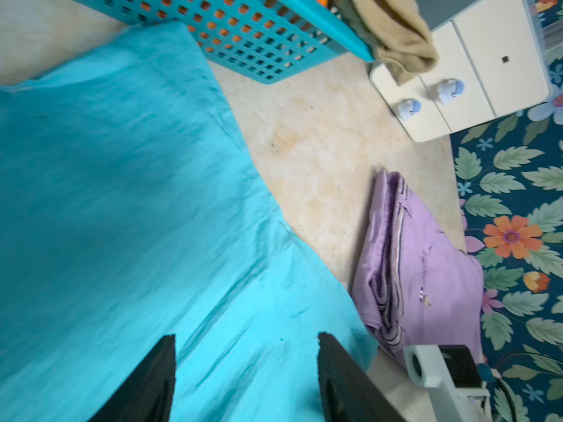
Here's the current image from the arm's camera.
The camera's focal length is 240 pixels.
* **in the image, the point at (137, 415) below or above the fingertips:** Below.
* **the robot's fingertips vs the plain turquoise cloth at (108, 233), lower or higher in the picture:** Lower.
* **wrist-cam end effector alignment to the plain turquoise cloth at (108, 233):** Left: 0.089m and up: 0.011m.
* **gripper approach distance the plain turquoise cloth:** 0.061m.
